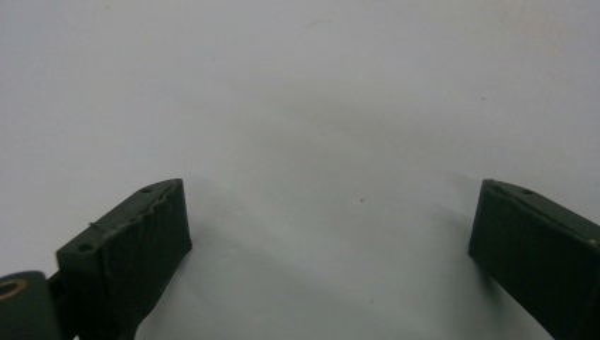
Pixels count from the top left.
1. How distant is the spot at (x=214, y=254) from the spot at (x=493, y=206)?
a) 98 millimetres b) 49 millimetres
a
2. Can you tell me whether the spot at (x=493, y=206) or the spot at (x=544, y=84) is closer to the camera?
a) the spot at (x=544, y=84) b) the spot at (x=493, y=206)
b
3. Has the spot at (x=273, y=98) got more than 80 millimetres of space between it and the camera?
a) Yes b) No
a
